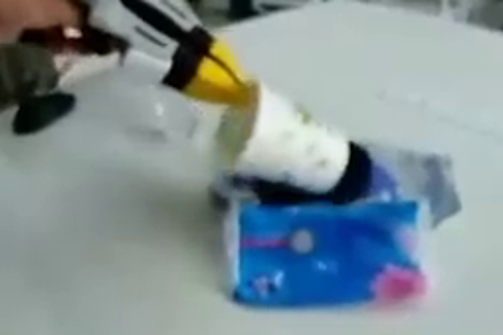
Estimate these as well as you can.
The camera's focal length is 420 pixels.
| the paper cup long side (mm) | 96 |
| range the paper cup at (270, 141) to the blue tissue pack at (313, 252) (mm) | 84 |
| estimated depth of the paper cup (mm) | 279 |
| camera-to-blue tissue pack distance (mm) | 291 |
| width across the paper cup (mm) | 54 |
